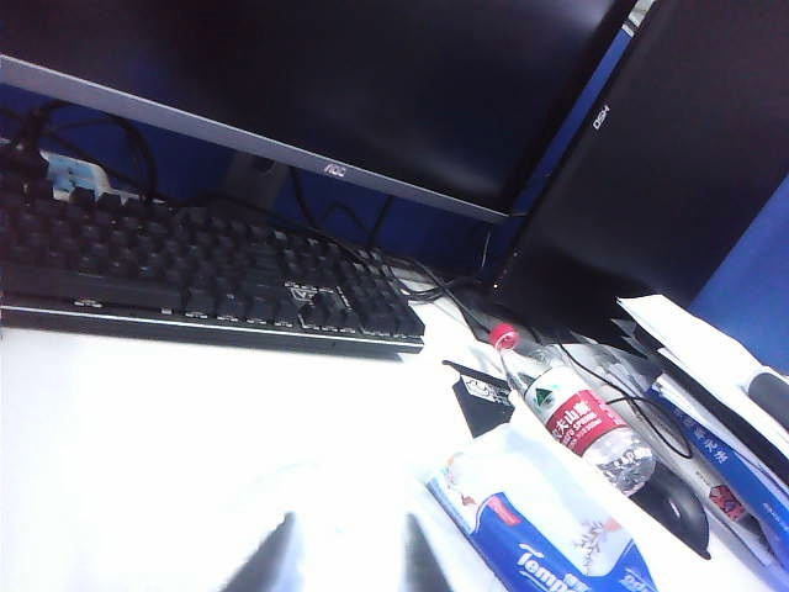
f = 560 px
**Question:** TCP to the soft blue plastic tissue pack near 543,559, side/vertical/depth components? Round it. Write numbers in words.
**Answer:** Nine centimetres to the right, then twenty-two centimetres down, then sixteen centimetres forward

